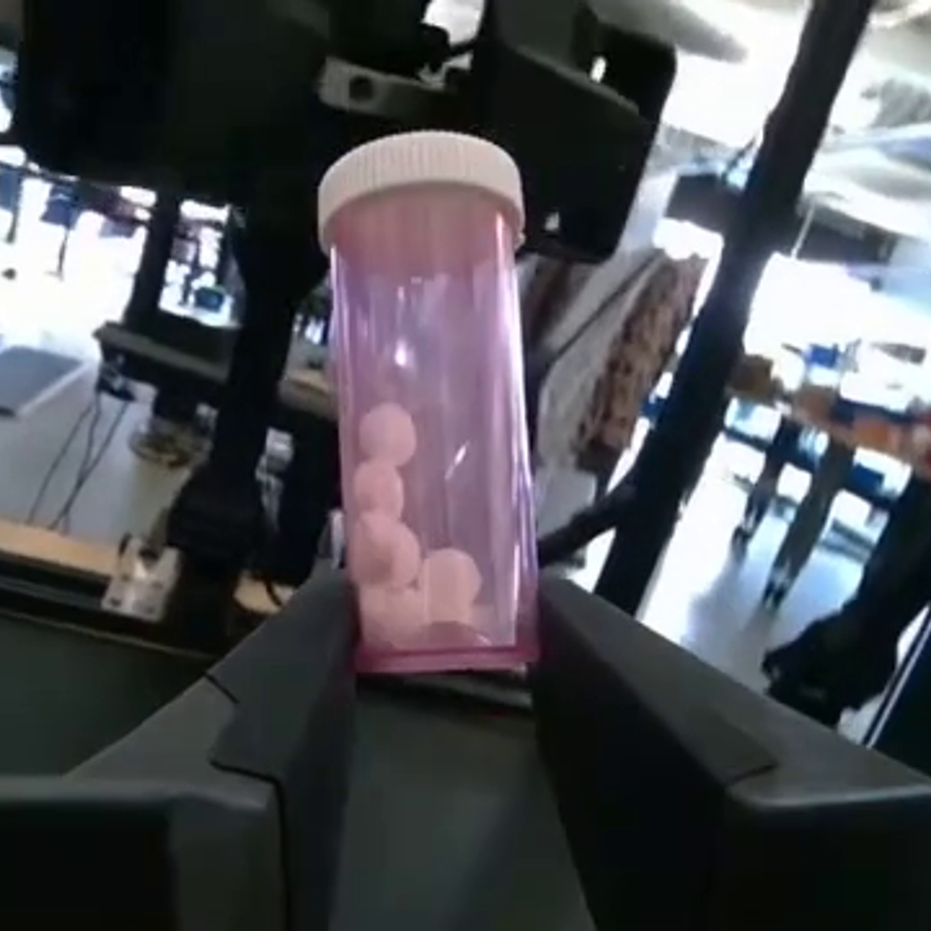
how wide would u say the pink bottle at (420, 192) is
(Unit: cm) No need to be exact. Approx. 2cm
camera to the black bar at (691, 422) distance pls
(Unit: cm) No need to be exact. Approx. 71cm
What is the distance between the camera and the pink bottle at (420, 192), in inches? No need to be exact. Approx. 4in
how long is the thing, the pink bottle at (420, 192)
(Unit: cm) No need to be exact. Approx. 7cm
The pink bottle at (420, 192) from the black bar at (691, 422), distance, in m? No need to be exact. Approx. 0.67m
